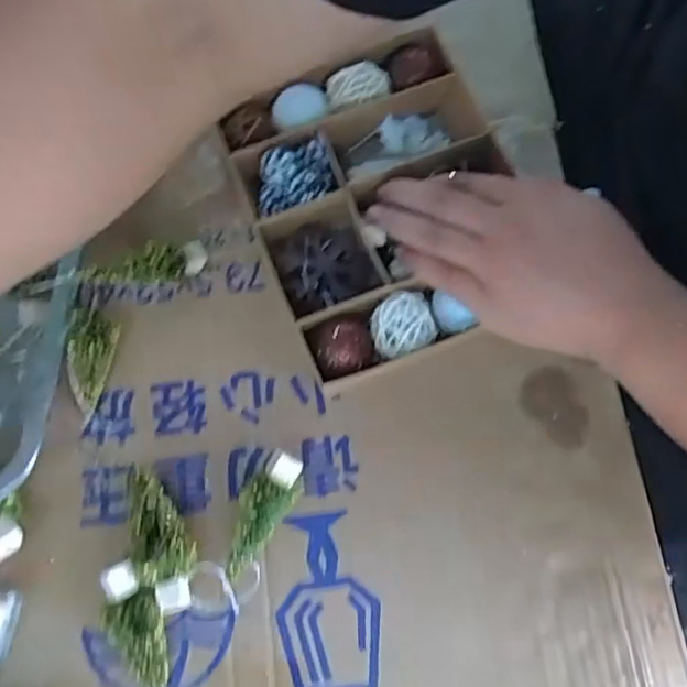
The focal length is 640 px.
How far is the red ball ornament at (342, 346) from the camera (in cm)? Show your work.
Endpoints: (313, 356), (371, 337)
Physical size ≈ 3.8 cm
Size in the image = sqrt((371 - 313)^2 + (356 - 337)^2) = 61 px
Depth = focal length * physical size / size in the image = 640 * 3.8 / 61 = 39.9 cm
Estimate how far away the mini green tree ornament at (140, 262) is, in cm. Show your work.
Endpoints: (82, 270), (207, 264)
Physical size ≈ 7.8 cm
Size in the image = sqrt((207 - 82)^2 + (270 - 264)^2) = 125 px
Depth = focal length * physical size / size in the image = 640 * 7.8 / 125 = 39.9 cm
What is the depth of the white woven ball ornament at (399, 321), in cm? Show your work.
Endpoints: (371, 335), (432, 314)
Physical size ≈ 4.0 cm
Size in the image = sqrt((432 - 371)^2 + (335 - 314)^2) = 65 px
Depth = focal length * physical size / size in the image = 640 * 4.0 / 65 = 39.4 cm
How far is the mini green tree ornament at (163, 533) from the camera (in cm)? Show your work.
Endpoints: (151, 469), (153, 586)
Physical size ≈ 6.7 cm
Size in the image = sqrt((153 - 151)^2 + (586 - 469)^2) = 117 px
Depth = focal length * physical size / size in the image = 640 * 6.7 / 117 = 36.6 cm
